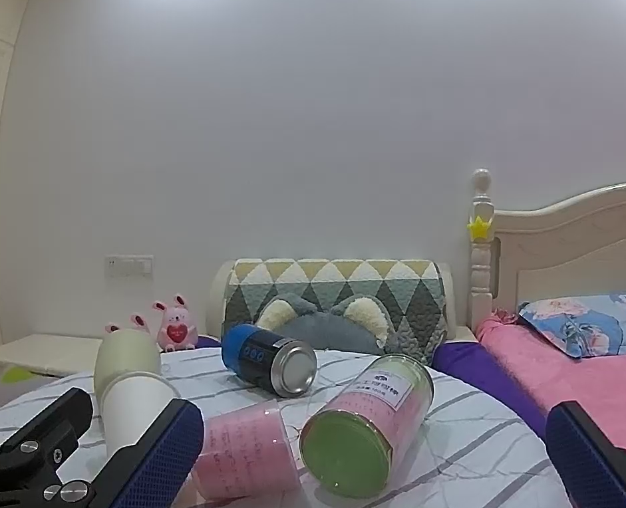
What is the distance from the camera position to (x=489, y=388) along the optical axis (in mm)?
760

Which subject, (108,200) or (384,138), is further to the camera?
(108,200)

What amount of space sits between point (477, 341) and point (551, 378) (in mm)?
363

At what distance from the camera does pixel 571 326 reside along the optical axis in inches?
37.34

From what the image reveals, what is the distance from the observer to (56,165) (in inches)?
60.94

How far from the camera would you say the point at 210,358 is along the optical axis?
56.7cm

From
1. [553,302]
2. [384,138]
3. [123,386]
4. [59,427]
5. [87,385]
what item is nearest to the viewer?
[59,427]

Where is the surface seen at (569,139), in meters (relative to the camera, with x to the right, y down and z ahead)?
(0.906, -0.437, 1.239)

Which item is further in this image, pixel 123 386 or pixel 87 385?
pixel 87 385

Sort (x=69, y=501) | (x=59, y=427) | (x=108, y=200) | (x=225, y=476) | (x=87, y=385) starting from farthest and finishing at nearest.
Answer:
(x=108, y=200)
(x=87, y=385)
(x=225, y=476)
(x=59, y=427)
(x=69, y=501)

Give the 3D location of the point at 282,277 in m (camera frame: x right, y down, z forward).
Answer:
(-0.095, 0.072, 1.275)

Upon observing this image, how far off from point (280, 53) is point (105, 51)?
819 mm

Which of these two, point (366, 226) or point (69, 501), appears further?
point (366, 226)

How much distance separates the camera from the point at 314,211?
139.2 centimetres

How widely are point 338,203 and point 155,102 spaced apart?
83.6 cm

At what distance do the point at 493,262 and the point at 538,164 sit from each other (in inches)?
15.49

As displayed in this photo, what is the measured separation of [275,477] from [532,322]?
1.105 metres

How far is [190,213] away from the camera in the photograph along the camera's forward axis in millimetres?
1464

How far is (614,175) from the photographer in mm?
1218

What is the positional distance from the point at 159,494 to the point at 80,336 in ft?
6.055

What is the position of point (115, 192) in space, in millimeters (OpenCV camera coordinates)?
(-800, -256, 1509)

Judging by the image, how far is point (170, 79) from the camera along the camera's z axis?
1.440 metres

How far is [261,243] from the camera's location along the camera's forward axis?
1429mm
